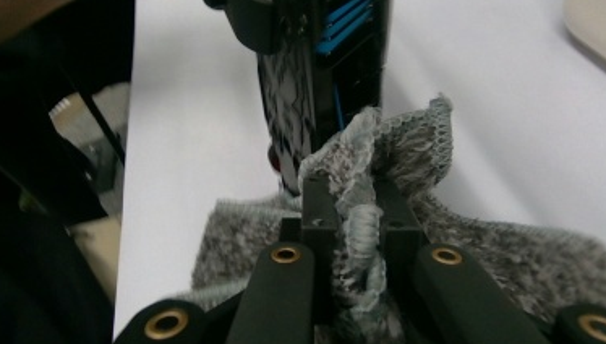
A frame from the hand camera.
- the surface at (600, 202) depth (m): 0.152
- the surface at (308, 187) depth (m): 0.094
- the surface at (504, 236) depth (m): 0.108
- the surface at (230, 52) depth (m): 0.305
